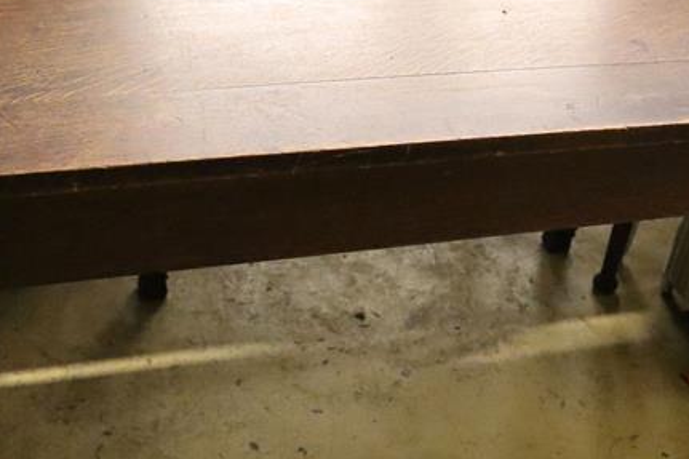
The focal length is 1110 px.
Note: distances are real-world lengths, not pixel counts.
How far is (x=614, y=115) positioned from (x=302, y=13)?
1.11 ft

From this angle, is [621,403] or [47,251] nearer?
[47,251]

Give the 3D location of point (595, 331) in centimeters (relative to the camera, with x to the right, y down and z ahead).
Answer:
(46, 19, 208)

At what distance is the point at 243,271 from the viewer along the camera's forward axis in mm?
2133

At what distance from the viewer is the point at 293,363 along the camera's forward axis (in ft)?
6.34

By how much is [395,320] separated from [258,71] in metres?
1.06

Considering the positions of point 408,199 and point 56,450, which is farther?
point 56,450

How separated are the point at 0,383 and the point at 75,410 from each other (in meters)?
0.15

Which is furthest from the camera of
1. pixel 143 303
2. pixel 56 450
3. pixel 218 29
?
pixel 143 303

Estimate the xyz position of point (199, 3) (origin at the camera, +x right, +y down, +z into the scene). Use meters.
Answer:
(-0.15, -0.24, 1.17)

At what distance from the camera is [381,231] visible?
1074mm

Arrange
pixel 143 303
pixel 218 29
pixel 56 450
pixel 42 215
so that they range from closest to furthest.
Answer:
pixel 42 215, pixel 218 29, pixel 56 450, pixel 143 303

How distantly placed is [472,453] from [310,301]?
17.6 inches

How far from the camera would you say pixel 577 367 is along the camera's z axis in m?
1.99

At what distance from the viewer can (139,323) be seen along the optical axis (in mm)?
1986

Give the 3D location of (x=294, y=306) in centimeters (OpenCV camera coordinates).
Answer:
(-9, 14, 206)

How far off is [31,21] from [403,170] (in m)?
0.40

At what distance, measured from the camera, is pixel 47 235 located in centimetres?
97

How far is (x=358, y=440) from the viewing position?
5.91 feet

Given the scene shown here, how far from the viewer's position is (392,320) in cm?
205

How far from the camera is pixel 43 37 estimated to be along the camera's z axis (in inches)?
42.3

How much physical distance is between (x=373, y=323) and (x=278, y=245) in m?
1.01
